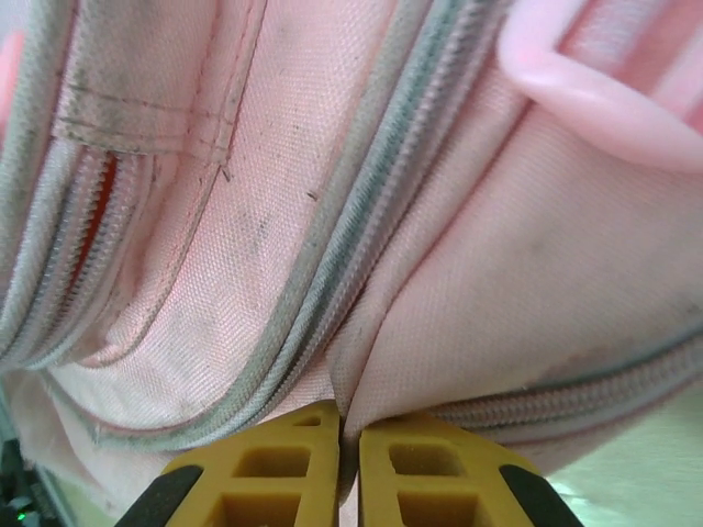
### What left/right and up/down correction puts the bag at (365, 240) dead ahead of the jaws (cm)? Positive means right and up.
[0.2, 4.1]

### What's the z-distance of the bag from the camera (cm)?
7.7

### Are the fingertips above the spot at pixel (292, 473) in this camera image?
yes

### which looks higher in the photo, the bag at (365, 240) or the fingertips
the bag at (365, 240)

